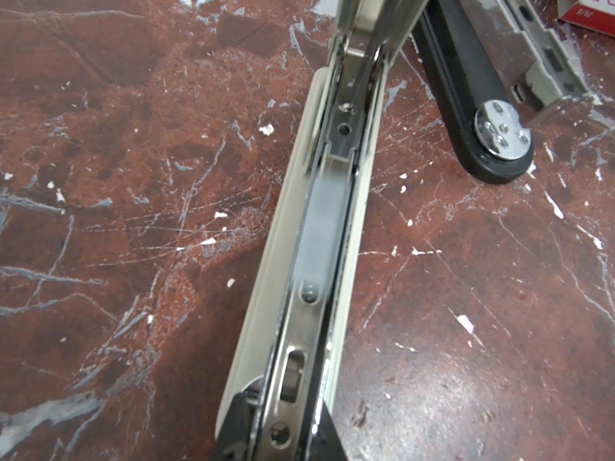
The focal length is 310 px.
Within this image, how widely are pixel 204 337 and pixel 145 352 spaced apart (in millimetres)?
21

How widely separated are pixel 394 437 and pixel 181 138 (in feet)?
0.451

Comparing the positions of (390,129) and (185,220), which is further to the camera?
(390,129)

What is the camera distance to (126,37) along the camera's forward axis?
0.134 meters

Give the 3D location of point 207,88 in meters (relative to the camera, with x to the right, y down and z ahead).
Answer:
(-0.045, -0.059, 0.136)

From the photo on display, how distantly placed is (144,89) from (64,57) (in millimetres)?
36

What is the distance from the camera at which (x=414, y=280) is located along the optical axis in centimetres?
13.4

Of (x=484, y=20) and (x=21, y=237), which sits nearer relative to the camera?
(x=21, y=237)

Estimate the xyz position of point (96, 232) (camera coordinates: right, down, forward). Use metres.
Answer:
(-0.080, 0.001, 0.110)

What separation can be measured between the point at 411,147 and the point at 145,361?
0.461ft

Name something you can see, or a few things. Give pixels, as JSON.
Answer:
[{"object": "stapler", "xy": [322, 230]}]

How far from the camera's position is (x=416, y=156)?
151 millimetres

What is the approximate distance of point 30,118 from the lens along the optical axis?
0.380 feet

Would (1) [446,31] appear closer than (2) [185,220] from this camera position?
No

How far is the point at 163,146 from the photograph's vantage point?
0.409 feet

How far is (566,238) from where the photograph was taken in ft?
0.512

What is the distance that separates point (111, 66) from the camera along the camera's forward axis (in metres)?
0.129

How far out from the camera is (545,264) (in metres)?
0.150
